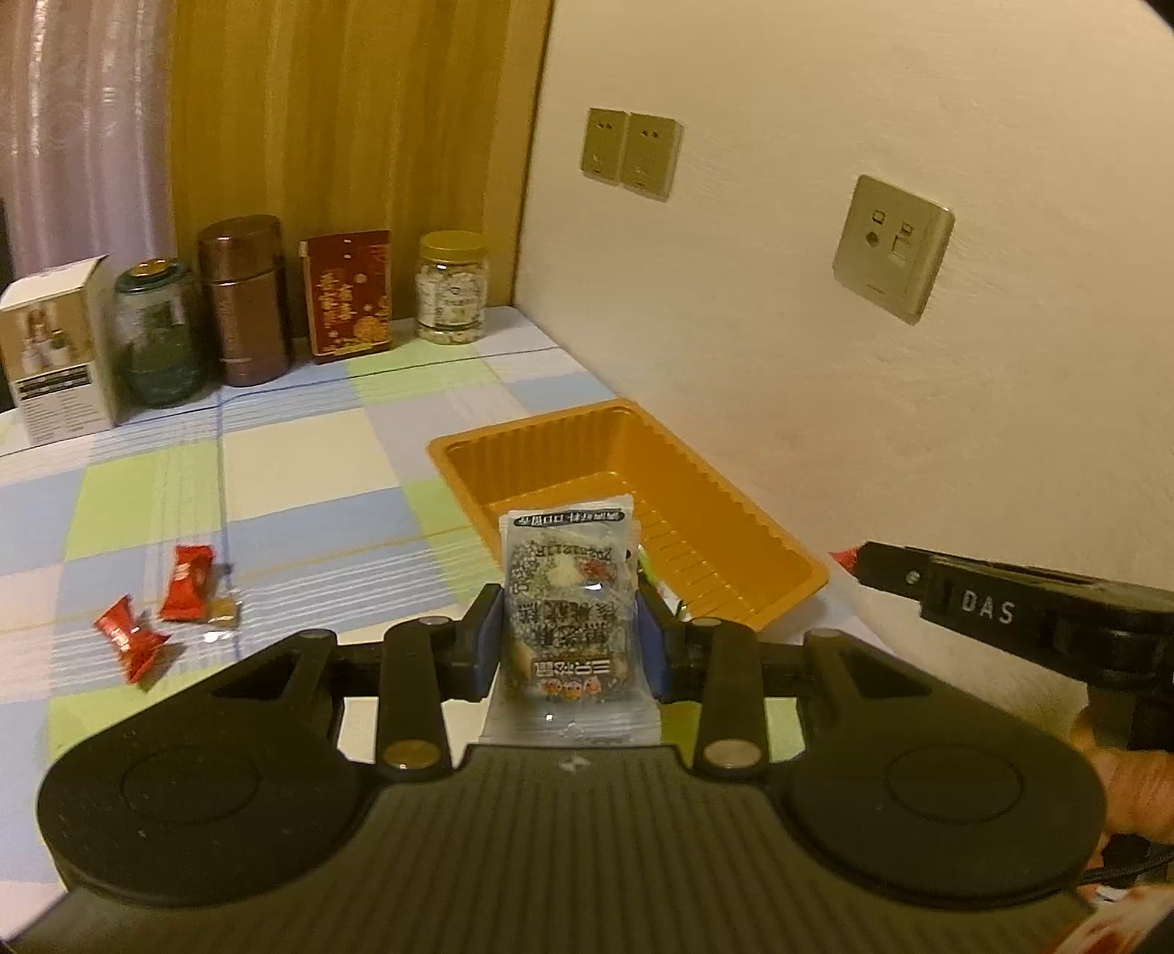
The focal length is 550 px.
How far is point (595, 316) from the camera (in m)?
0.675
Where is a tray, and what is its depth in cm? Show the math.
Position in the image: (711, 544)
Endpoints: (429, 445), (799, 545)
Size in pixels = sqrt((799 - 429)^2 + (545 - 445)^2) = 383 px
Physical size ≈ 30.3 cm
Distance from the camera = focal length * physical size / size in pixels = 550 * 30.3 / 383 = 43.5 cm
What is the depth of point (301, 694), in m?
0.071
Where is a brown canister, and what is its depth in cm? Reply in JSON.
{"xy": [242, 260], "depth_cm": 50.5}
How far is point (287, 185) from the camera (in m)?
0.557
